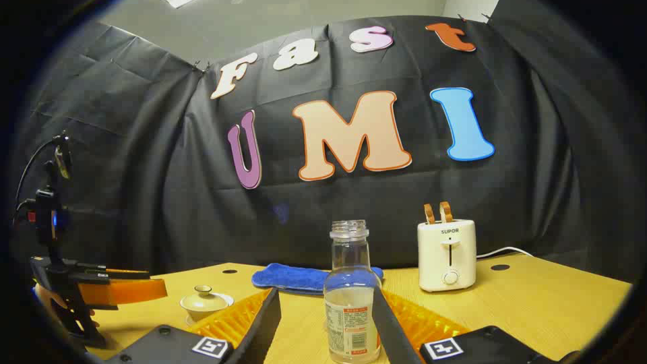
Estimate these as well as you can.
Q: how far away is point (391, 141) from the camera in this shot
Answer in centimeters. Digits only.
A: 63.3
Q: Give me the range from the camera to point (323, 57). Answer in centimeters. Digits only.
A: 82.5
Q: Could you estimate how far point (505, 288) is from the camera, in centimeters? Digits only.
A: 25.8
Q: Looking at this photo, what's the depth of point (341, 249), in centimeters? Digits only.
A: 19.3
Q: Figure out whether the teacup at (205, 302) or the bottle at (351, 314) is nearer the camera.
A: bottle
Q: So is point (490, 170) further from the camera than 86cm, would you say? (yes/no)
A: No
